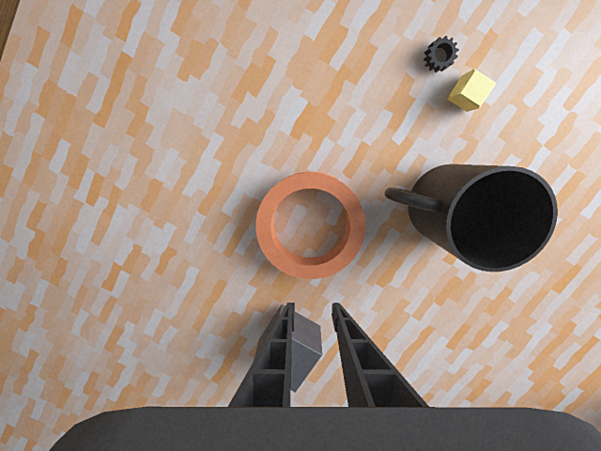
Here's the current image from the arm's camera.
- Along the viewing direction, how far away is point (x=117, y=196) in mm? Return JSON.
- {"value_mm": 300}
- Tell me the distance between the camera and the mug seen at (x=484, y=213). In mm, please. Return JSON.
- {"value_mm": 287}
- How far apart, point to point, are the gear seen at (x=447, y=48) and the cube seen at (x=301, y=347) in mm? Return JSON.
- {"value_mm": 301}
